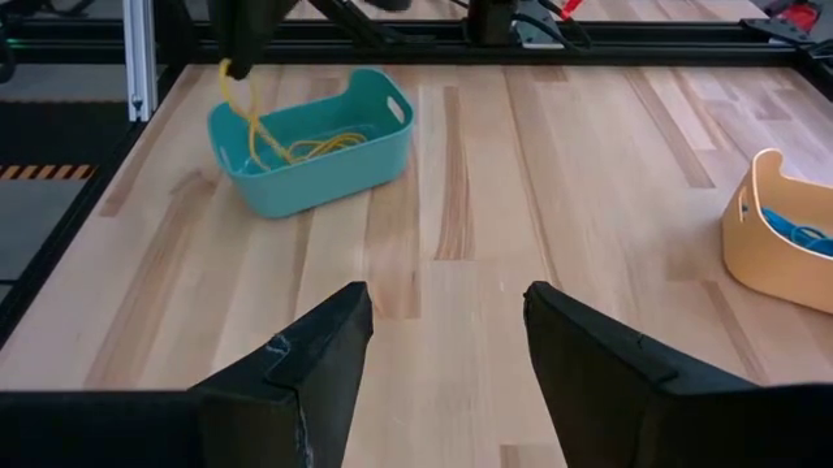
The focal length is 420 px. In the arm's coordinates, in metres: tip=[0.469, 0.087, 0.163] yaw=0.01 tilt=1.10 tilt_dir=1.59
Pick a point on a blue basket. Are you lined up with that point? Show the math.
Blue basket: pixel (368, 111)
Spot straight below the gripper: (440, 466)
Error right in the image ≈ -0.056 m
Error up in the image ≈ 0.293 m
Image right, in the arm's axes = (cos(yaw), sin(yaw)) = (cos(0.01), sin(0.01)) = (1.000, 0.010)
Image up, in the arm's axes = (-sin(yaw), cos(yaw)) = (-0.010, 1.000)
Move = error right * image right + error up * image up = -0.056 * (1.000, 0.010) + 0.293 * (-0.010, 1.000) = (-0.059, 0.292) m
Goal = tip + move = (0.469, 0.087) + (-0.059, 0.292) = (0.410, 0.379) m
Distance to move = sqrt((-0.059)^2 + 0.292^2) = 0.298 m
Lined up (within 0.02 m)? 0.298 >= 0.02, so no
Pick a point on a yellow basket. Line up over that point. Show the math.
Yellow basket: pixel (788, 272)
Spot straight below the gripper: (440, 466)
Error right in the image ≈ 0.230 m
Error up in the image ≈ 0.103 m
Image right, in the arm's axes = (cos(yaw), sin(yaw)) = (cos(0.01), sin(0.01)) = (1.000, 0.010)
Image up, in the arm's axes = (-sin(yaw), cos(yaw)) = (-0.010, 1.000)
Move = error right * image right + error up * image up = 0.230 * (1.000, 0.010) + 0.103 * (-0.010, 1.000) = (0.229, 0.105) m
Goal = tip + move = (0.469, 0.087) + (0.229, 0.105) = (0.698, 0.192) m
Distance to move = sqrt(0.229^2 + 0.105^2) = 0.252 m
Lined up to begin with (within 0.02 m)? 0.252 >= 0.02, so no
